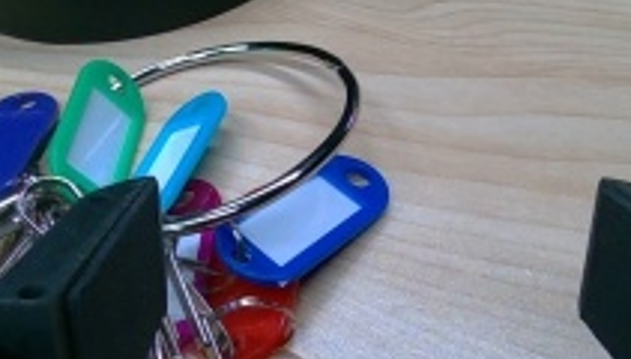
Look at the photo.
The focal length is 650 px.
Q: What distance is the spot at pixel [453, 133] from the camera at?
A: The depth is 17 cm.
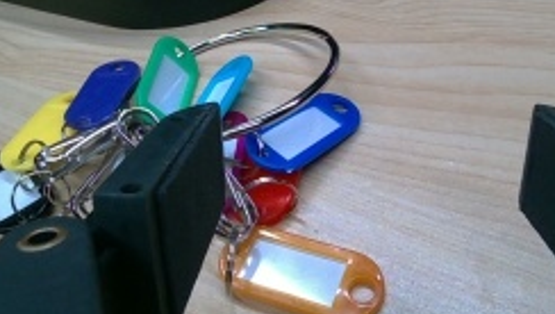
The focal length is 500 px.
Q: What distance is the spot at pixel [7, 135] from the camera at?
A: The depth is 21 cm.
